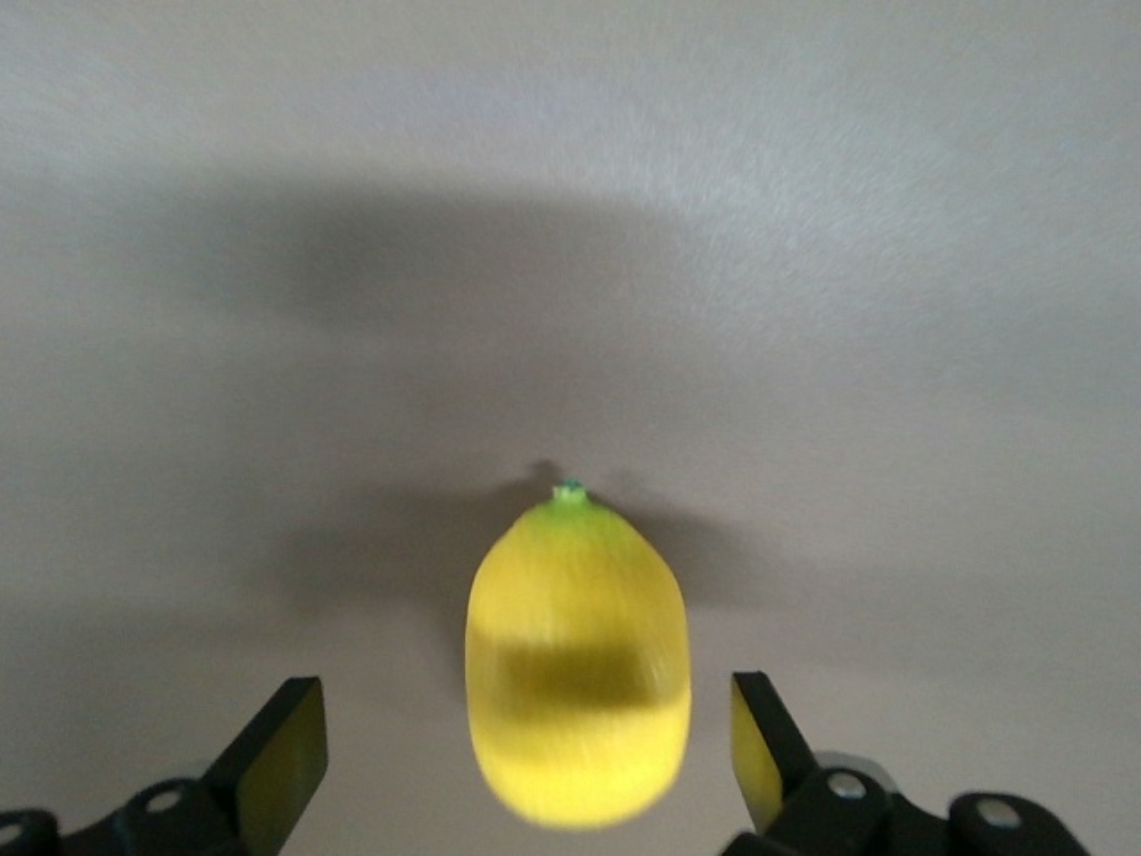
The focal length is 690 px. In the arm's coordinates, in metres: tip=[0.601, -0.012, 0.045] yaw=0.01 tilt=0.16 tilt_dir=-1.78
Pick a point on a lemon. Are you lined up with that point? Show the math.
Lemon: pixel (574, 664)
Spot straight below the gripper: (529, 682)
Offset right in the picture: about 0.011 m
Offset up in the picture: about 0.008 m
Picture right, in the arm's axes = (cos(yaw), sin(yaw)) = (cos(0.01), sin(0.01)) = (1.000, 0.010)
Picture up, in the arm's axes = (-sin(yaw), cos(yaw)) = (-0.010, 1.000)
Move = offset right * picture right + offset up * picture up = 0.011 * (1.000, 0.010) + 0.008 * (-0.010, 1.000) = (0.011, 0.008) m
Target = tip + move = (0.601, -0.012) + (0.011, 0.008) = (0.612, -0.004) m
Length of the move = sqrt(0.011^2 + 0.008^2) = 0.014 m
Lined up (within 0.02 m)? 0.014 < 0.02, so yes
